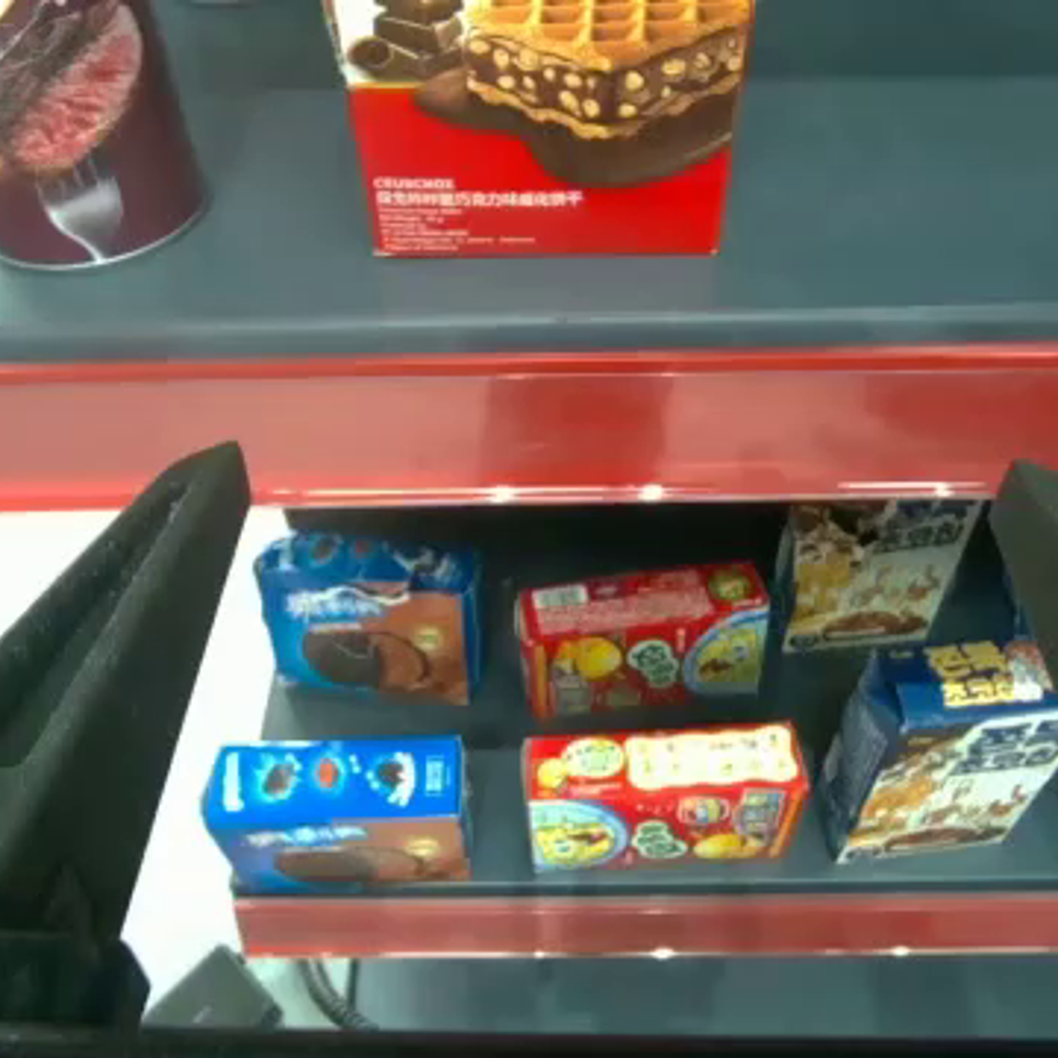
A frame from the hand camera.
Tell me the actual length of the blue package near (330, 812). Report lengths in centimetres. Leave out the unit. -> 13.5
